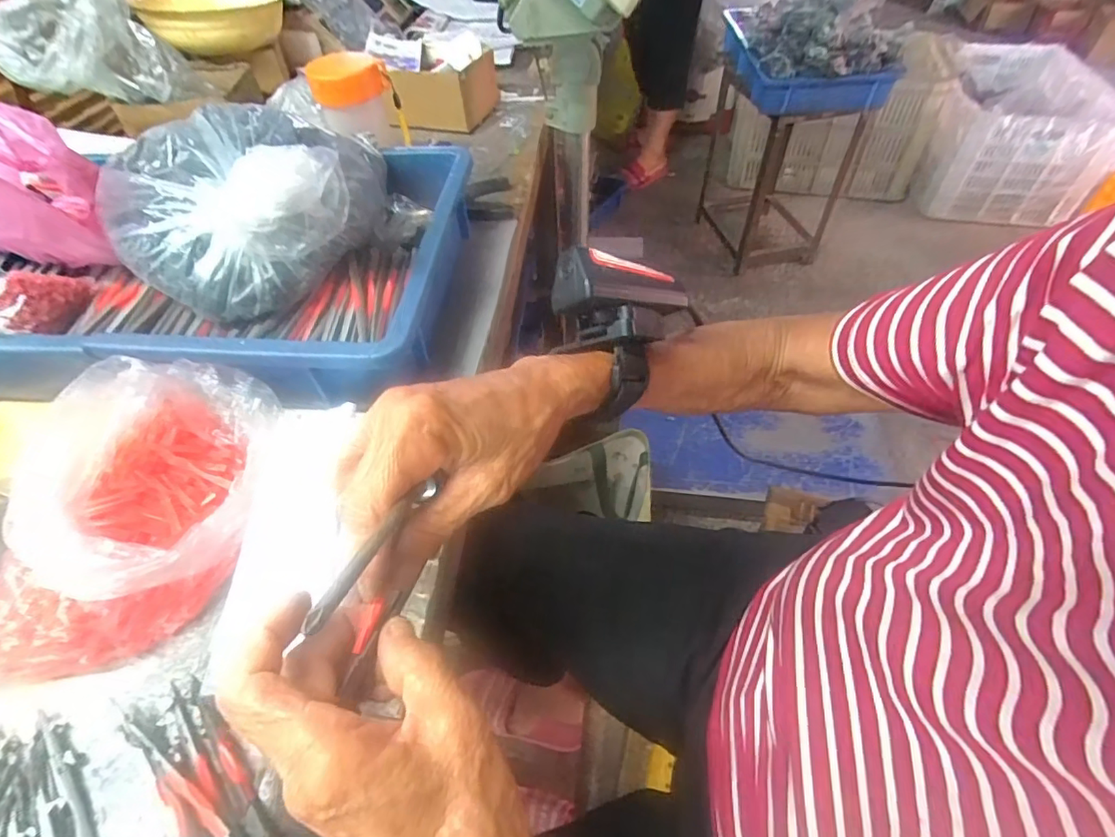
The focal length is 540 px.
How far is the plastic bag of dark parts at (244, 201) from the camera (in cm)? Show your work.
Endpoints: (95, 207), (392, 207)
True size ~ 23.3 cm
Size in pixels = 392 - 95 = 297 px
Distance from the camera = focal length * true size / size in pixels = 540 * 23.3 / 297 = 42.4 cm
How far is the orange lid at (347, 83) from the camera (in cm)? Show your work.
Endpoints: (306, 79), (388, 80)
True size ~ 8.4 cm
Size in pixels = sqrt((388 - 306)**2 + (80 - 79)**2) = 82 px
Distance from the camera = focal length * true size / size in pixels = 540 * 8.4 / 82 = 55.3 cm
